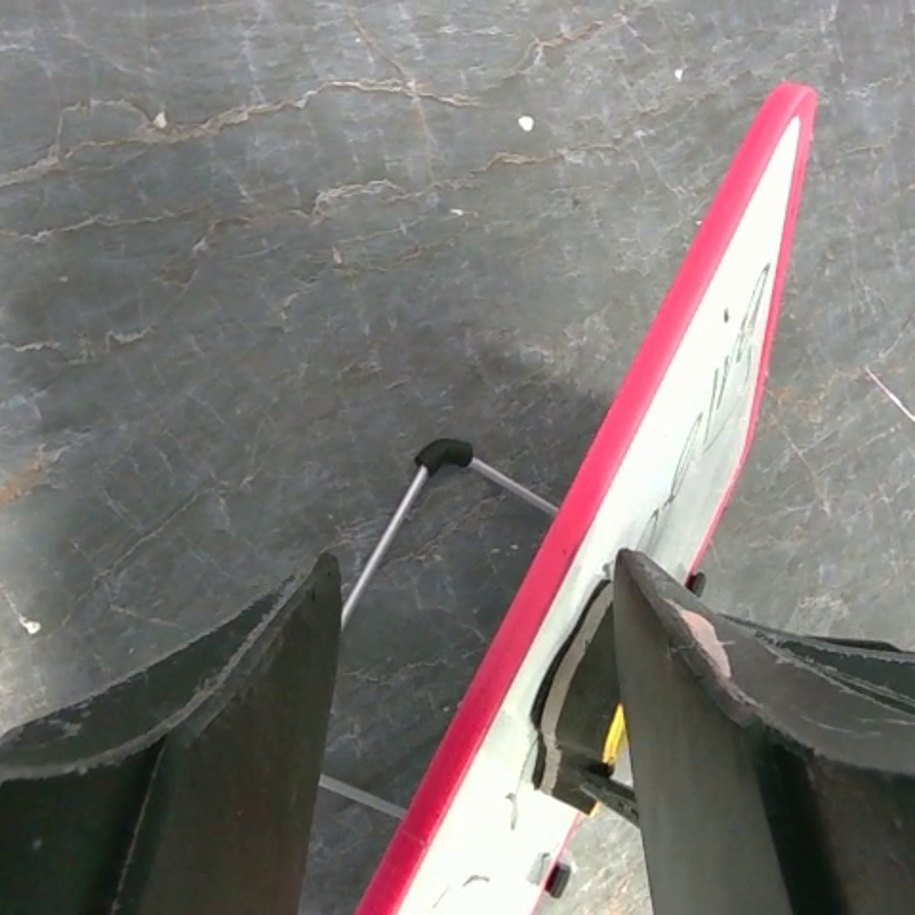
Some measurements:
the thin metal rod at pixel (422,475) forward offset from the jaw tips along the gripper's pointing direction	14 centimetres
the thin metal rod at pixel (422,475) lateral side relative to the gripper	left
